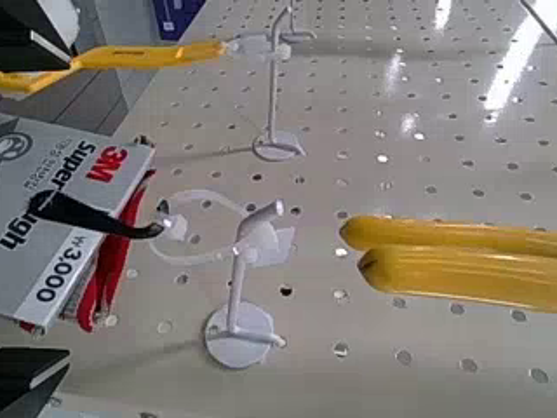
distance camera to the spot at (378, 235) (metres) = 0.12
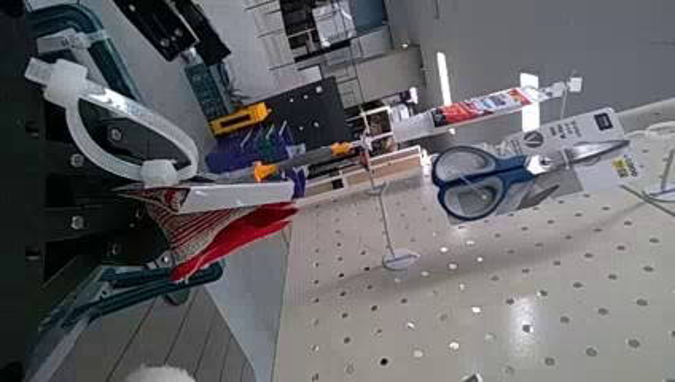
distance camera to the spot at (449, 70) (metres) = 4.53
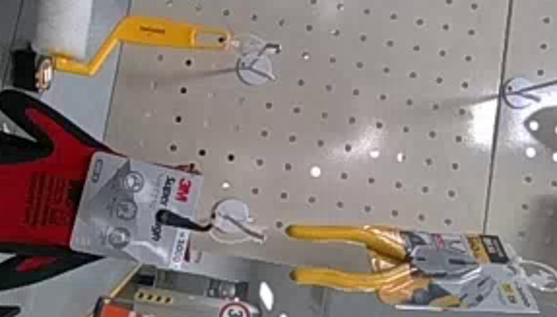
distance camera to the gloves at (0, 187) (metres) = 0.28
